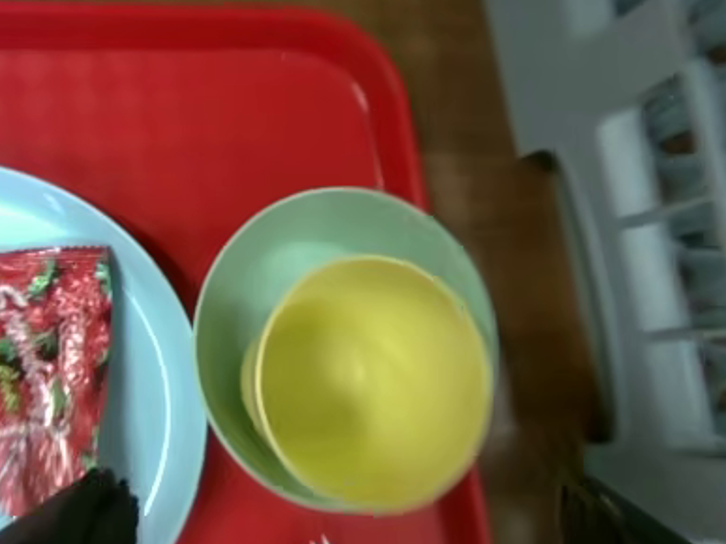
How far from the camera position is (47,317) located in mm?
222

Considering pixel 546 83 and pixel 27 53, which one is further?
pixel 546 83

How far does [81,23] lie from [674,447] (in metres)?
0.306

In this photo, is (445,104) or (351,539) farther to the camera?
(445,104)

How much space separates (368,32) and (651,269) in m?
0.177

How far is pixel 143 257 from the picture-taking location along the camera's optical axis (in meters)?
0.228

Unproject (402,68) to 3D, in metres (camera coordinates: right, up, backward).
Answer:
(0.020, 0.104, -0.315)

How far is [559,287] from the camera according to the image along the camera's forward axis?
1.067 ft

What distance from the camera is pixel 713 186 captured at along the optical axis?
234mm

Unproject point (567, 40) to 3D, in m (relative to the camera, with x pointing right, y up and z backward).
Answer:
(0.093, 0.105, -0.281)

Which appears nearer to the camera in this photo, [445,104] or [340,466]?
[340,466]

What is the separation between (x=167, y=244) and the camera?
0.253m

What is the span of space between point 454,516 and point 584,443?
0.085 metres

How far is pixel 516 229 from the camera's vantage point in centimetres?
32.2

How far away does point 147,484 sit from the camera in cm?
22.5

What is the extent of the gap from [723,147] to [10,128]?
0.927ft

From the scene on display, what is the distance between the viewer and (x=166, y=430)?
0.745 ft

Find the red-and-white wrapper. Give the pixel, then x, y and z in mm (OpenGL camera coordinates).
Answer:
(25, 377), at (-123, -39, -216)
